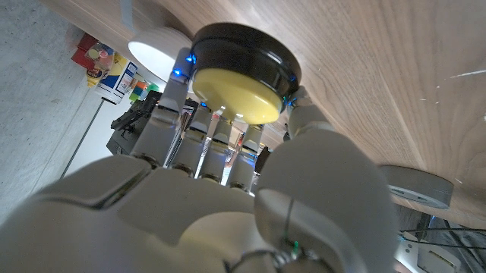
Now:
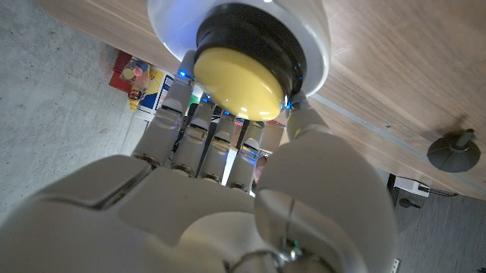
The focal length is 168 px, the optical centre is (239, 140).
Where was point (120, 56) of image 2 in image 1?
[85, 36]
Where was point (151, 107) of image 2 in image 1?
[112, 87]
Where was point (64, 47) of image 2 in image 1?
[39, 22]
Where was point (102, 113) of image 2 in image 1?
[57, 83]
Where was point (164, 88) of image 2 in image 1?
[126, 72]
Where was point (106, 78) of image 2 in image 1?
[68, 52]
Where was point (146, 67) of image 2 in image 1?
[111, 52]
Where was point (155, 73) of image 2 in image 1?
[119, 58]
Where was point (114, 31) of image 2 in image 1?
[94, 27]
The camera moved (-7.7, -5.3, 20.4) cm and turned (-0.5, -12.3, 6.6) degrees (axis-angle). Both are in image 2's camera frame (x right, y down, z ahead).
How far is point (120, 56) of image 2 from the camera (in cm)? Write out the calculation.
Match in image 1: (85, 36)
Lens distortion: small, but non-square pixels can throw off triangulation
Estimated depth ~ 64.3 cm
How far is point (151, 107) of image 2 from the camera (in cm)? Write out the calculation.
Match in image 1: (112, 87)
Lens distortion: small
Without the rotation = (112, 87) rotated by (0.5, 12.3, -6.6) degrees = (157, 103)
Shift in x = 157 - 151 = 6 px, too small to triangulate
Estimated depth ~ 68.4 cm
